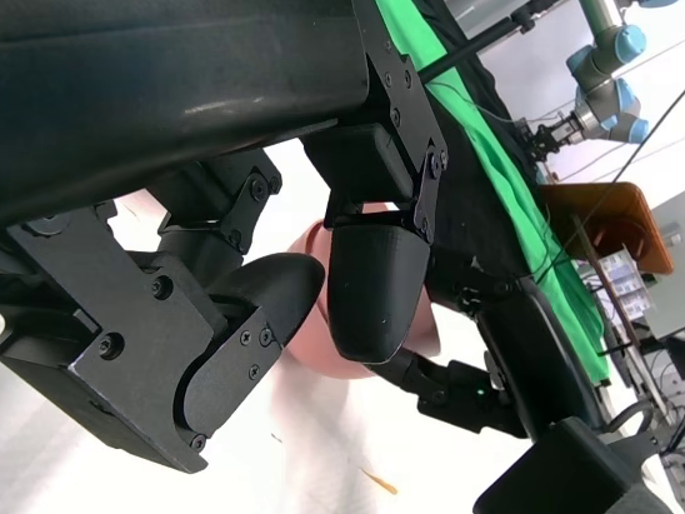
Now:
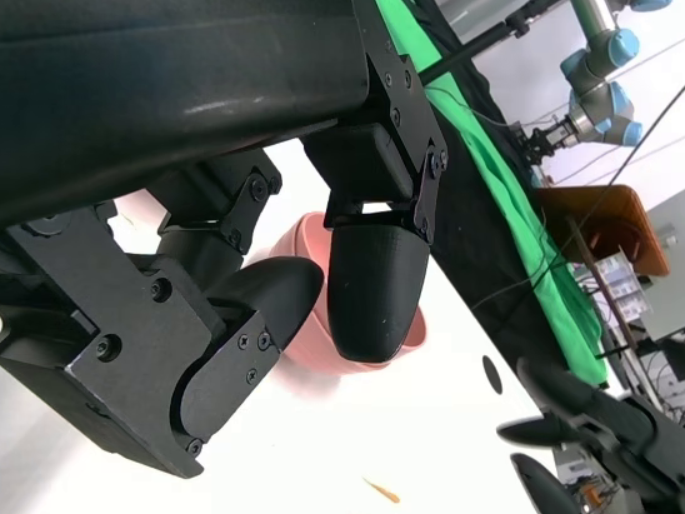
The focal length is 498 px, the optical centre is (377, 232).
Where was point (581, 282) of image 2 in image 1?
[585, 279]
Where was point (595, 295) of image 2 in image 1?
[599, 293]
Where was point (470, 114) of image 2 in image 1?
[475, 110]
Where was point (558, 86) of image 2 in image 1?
[563, 83]
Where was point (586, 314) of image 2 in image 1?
[589, 311]
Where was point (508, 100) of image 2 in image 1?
[513, 96]
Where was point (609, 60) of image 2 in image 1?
[615, 57]
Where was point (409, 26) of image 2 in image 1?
[415, 21]
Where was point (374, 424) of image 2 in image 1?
[374, 418]
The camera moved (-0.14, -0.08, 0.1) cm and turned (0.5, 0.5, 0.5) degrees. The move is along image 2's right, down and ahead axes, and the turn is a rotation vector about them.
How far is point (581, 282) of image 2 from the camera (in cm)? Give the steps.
In image 1: (585, 279)
Lens distortion: small
Without the rotation = (585, 279) rotated by (-0.5, -0.5, -0.5) degrees = (581, 281)
Shift in y = 281 - 282 = -1 px, too small to triangulate
Depth ≈ 122.1 cm
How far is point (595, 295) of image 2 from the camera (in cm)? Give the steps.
In image 1: (599, 293)
Lens distortion: small
Without the rotation = (599, 293) rotated by (-0.5, -0.5, -0.5) degrees = (595, 295)
Shift in x = 595 - 595 = 0 px, too small to triangulate
Depth ≈ 122.3 cm
